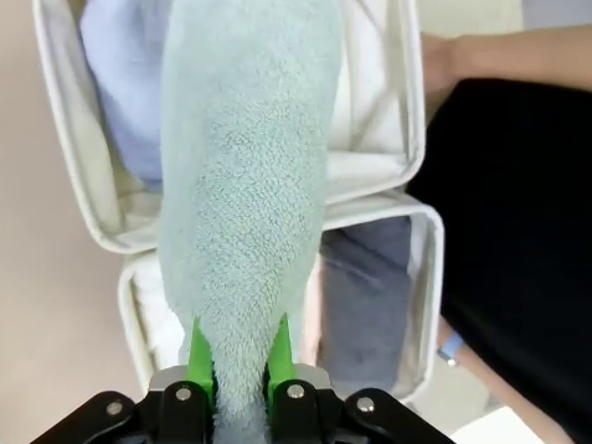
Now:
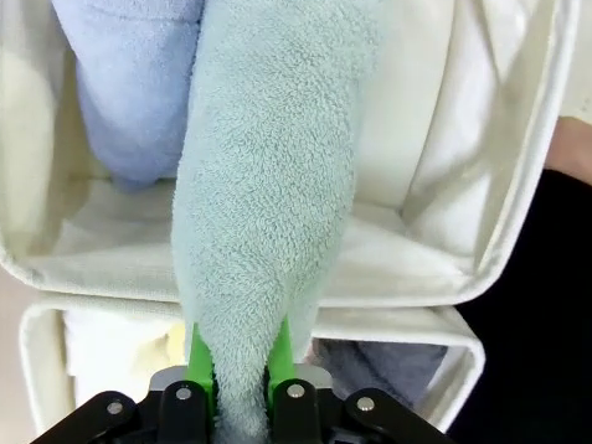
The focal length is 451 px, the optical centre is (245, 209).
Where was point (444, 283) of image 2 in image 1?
[390, 173]
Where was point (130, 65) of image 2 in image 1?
[151, 94]
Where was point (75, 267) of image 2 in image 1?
[148, 232]
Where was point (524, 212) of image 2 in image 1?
[424, 109]
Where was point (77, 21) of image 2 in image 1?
[114, 75]
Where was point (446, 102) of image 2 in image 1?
[354, 61]
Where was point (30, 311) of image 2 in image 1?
[125, 274]
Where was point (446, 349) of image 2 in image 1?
[408, 217]
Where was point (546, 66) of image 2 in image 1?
[403, 13]
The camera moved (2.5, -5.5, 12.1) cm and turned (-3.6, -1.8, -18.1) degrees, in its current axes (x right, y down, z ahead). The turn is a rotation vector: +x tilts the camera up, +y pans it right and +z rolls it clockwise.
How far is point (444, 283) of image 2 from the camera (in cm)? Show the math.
Match in image 1: (390, 173)
Lens distortion: too large to triangulate
Depth by eye ≈ 24.2 cm
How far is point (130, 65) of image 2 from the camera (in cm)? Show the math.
Match in image 1: (151, 94)
Lens distortion: too large to triangulate
Depth by eye ≈ 19.2 cm
